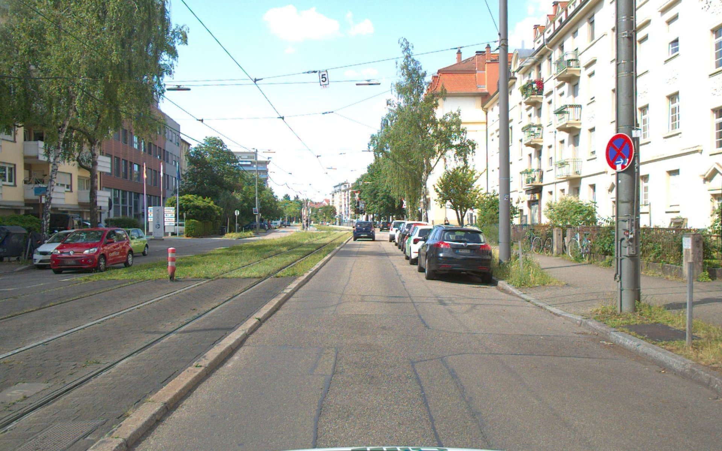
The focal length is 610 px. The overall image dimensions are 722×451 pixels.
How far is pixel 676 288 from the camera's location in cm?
1272

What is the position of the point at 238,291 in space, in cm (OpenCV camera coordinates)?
(-275, 143, 1304)

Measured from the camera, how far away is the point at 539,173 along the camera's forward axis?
159ft

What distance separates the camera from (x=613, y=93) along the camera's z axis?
3369cm

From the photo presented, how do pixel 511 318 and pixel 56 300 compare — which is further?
pixel 56 300

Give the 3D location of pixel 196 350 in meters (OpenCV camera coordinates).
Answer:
(-1.97, 1.42, 7.01)

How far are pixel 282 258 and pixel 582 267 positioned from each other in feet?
34.8

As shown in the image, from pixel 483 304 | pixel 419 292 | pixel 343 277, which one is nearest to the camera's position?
pixel 483 304

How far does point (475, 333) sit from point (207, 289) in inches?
264

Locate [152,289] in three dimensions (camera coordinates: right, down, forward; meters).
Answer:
(-4.75, 1.42, 13.43)

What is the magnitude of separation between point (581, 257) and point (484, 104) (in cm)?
4960

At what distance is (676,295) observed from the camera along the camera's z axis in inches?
463

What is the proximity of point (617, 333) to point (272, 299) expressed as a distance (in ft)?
19.4

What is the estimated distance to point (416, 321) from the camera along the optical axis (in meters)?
9.55

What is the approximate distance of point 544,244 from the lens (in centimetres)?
2510

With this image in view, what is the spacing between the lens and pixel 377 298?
39.5 feet

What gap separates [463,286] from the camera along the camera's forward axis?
1485cm

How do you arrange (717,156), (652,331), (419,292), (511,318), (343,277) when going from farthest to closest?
(717,156), (343,277), (419,292), (511,318), (652,331)

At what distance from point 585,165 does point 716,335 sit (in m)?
32.1

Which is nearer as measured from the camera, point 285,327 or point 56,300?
point 285,327

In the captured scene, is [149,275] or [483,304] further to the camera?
[149,275]

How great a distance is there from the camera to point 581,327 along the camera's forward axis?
9.59 m

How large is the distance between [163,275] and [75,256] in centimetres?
554
